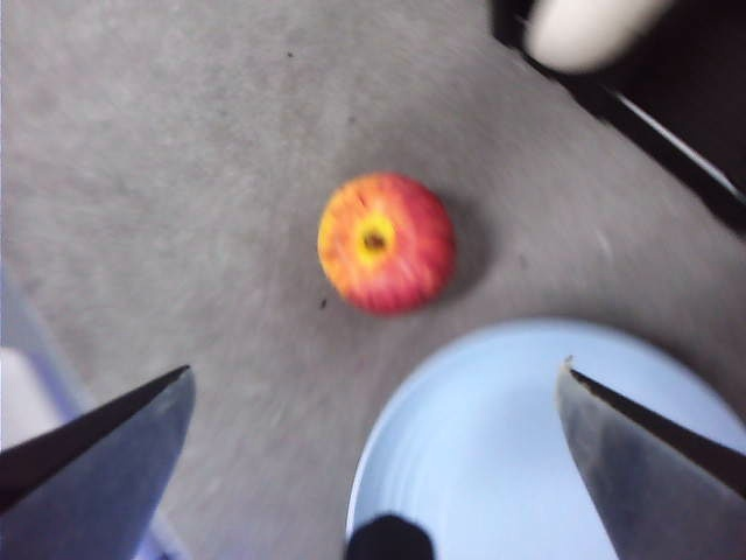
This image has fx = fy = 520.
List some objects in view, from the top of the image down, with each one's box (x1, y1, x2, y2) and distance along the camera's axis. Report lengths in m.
black object: [491, 0, 746, 233]; 0.281 m
white rounded object: [525, 0, 674, 74]; 0.257 m
red apple: [318, 173, 455, 314]; 0.254 m
light blue plate: [347, 320, 746, 560]; 0.281 m

